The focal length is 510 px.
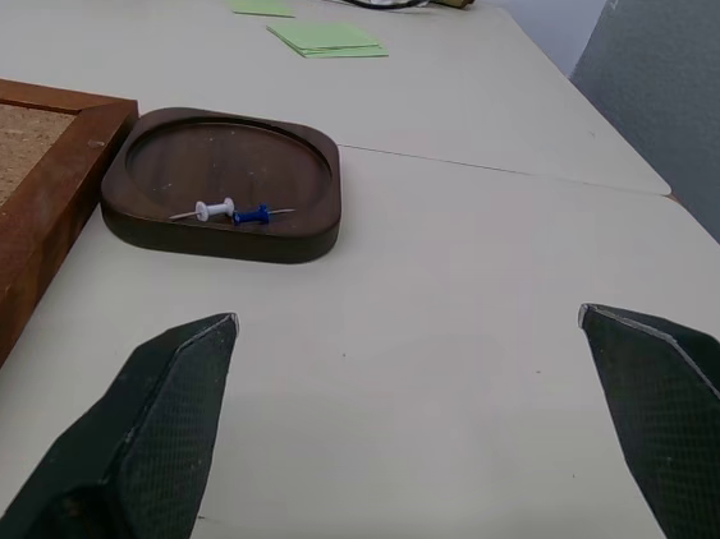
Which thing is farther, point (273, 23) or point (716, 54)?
point (716, 54)

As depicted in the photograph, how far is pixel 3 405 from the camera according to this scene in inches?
4.86

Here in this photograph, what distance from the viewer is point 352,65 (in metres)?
0.377

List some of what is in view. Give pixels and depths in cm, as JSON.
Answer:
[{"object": "tray", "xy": [220, 185], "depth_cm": 20.4}]

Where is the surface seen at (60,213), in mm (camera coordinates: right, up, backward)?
(-96, 18, -160)

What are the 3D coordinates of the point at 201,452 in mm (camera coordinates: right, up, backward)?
(-26, -30, -82)

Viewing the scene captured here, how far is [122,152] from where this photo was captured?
0.201 metres

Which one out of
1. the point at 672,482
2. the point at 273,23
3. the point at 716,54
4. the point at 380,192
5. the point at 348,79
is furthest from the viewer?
the point at 716,54

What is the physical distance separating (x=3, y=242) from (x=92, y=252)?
1.25 inches

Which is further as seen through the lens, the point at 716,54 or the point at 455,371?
the point at 716,54

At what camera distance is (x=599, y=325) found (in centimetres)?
9.5

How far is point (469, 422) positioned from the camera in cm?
15.0

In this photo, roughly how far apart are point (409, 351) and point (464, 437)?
0.034 m

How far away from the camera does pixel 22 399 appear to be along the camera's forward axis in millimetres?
126

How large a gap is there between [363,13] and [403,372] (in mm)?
457

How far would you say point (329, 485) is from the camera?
4.89 inches

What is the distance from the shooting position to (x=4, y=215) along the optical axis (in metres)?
0.155

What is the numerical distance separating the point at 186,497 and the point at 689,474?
0.073 m
